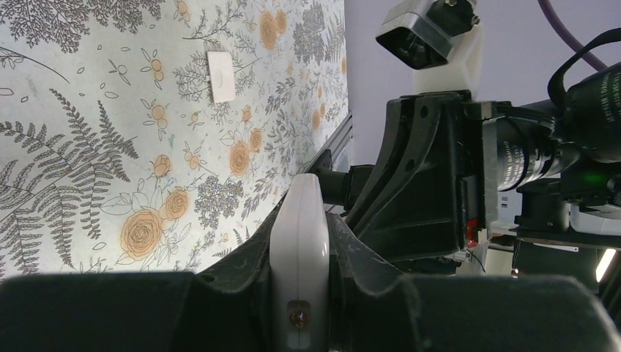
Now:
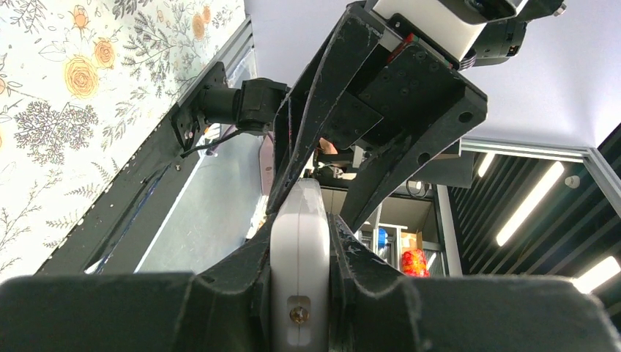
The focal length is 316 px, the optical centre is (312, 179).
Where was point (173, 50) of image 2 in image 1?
[297, 138]
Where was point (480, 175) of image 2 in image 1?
[599, 279]
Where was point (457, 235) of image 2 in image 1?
out of view
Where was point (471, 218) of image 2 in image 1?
hidden
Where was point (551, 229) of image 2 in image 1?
out of view
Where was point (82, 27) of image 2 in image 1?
[246, 120]
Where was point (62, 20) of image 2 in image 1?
[236, 116]
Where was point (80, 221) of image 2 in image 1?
hidden
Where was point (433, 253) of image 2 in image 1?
out of view
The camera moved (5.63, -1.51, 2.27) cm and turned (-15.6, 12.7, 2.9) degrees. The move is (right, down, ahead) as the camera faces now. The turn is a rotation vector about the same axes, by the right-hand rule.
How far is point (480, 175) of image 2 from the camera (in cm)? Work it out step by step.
Same point in image 1: (599, 279)
Lens distortion: small
With the camera's turn undone = (599, 279) rotated by (15.6, -12.7, -2.9) degrees = (485, 172)
Parallax in x = 485 - 480 = 5 px, too small to triangulate
Depth ≈ 418.9 cm
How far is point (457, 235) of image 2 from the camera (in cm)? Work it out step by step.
Same point in image 1: out of view, so can't triangulate
Depth ≈ 451.3 cm
